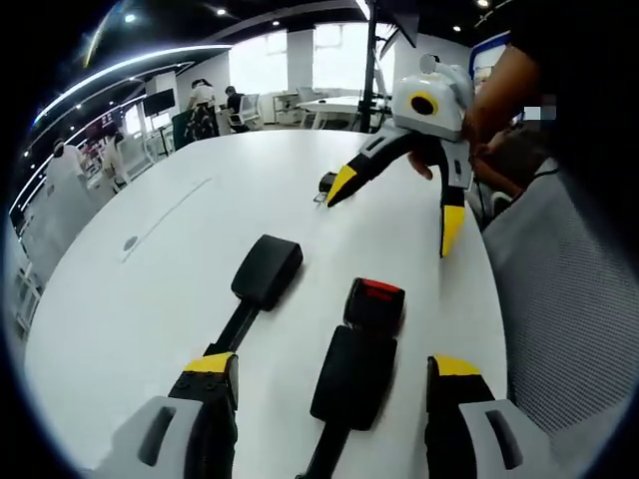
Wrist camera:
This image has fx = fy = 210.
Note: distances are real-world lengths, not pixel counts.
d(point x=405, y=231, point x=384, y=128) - 13.9 cm
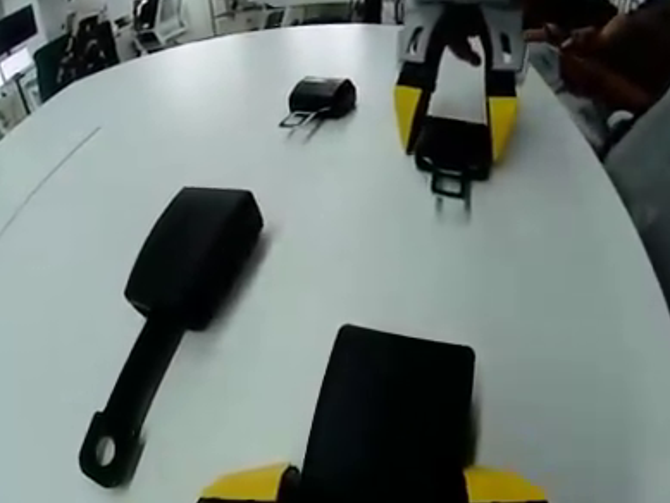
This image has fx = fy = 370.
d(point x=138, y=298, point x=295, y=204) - 10.5 cm
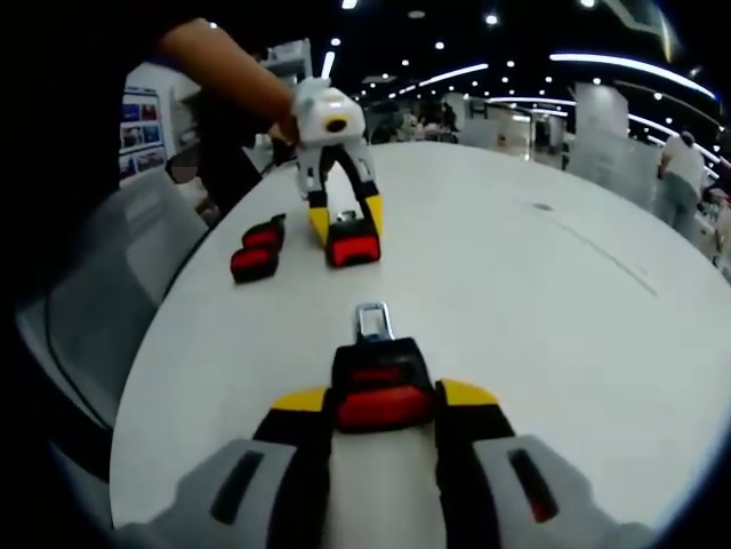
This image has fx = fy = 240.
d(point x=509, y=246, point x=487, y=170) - 46.9 cm
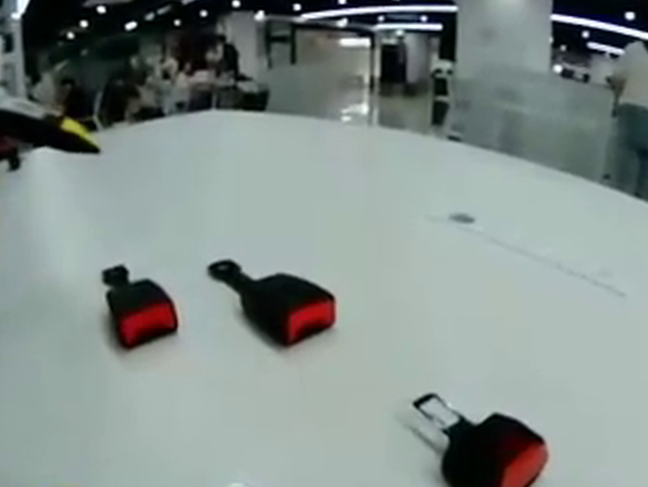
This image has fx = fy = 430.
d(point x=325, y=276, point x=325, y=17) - 674.4 cm
